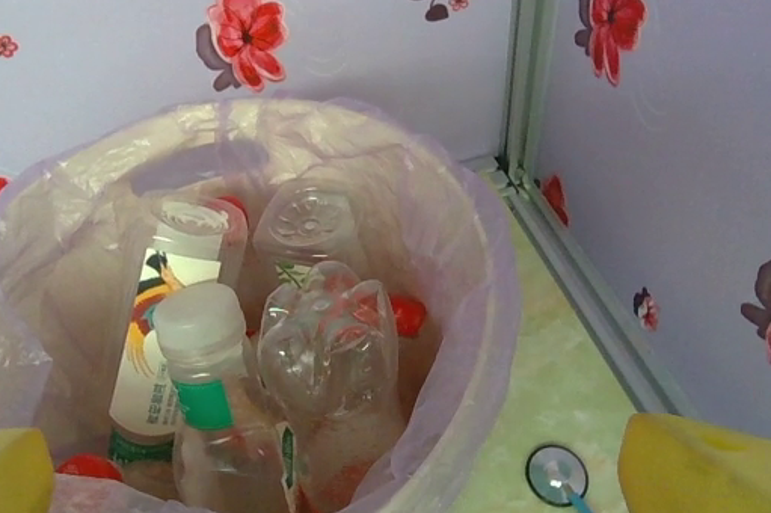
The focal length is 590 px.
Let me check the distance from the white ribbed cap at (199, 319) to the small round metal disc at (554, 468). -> Around 343 millimetres.
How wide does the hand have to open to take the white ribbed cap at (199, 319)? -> Around 38 millimetres.
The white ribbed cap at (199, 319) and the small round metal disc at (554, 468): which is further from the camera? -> The small round metal disc.
